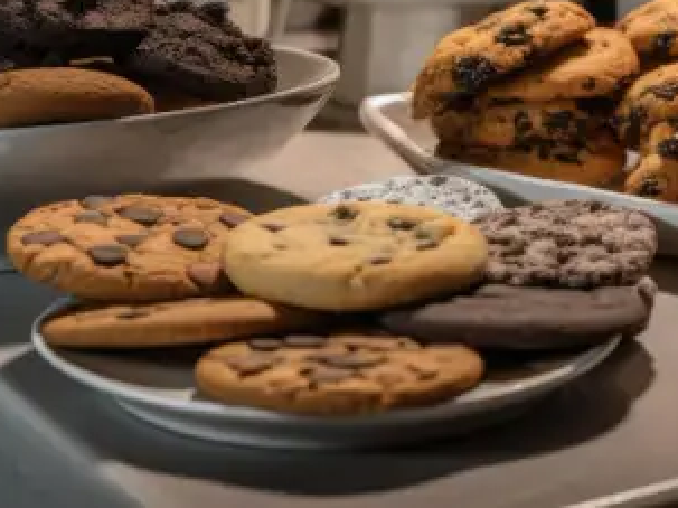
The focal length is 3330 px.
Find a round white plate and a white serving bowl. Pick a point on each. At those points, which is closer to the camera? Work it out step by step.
Round white plate: pixel (269, 428), depth ~ 119.9 cm
White serving bowl: pixel (16, 164), depth ~ 142.5 cm
Comparison: 119.9 < 142.5
Closer: round white plate
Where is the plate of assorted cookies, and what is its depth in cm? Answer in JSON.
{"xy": [334, 307], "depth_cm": 123.8}
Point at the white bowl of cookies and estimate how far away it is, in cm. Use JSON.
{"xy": [16, 101], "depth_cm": 142.6}
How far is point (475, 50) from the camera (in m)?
1.496
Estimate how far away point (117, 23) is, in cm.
146.8
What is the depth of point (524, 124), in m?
1.499
